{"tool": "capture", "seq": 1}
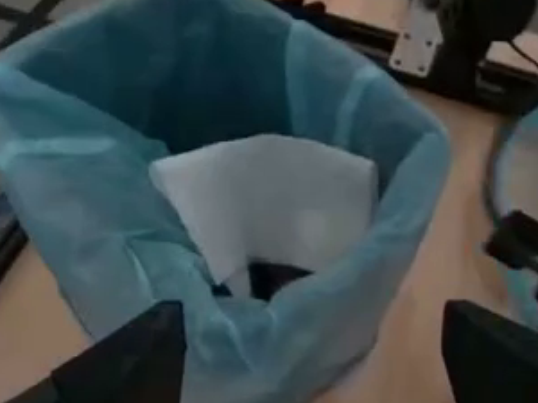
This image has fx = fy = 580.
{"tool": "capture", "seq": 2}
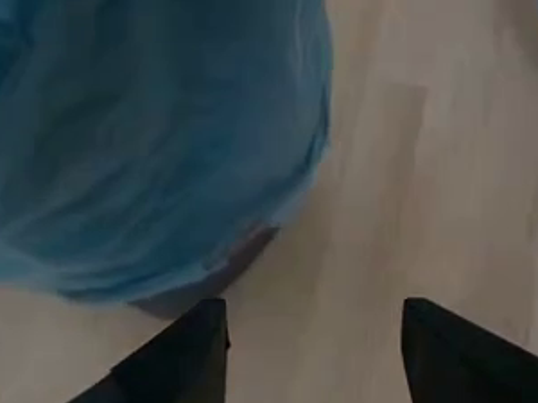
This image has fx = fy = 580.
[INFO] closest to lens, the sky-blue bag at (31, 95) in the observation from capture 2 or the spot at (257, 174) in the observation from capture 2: The sky-blue bag at (31, 95) in the observation from capture 2.
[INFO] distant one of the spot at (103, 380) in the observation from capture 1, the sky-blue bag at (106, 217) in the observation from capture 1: The sky-blue bag at (106, 217) in the observation from capture 1.
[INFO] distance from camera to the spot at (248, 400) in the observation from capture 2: 34 centimetres.
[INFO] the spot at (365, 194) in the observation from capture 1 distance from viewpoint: 36 centimetres.
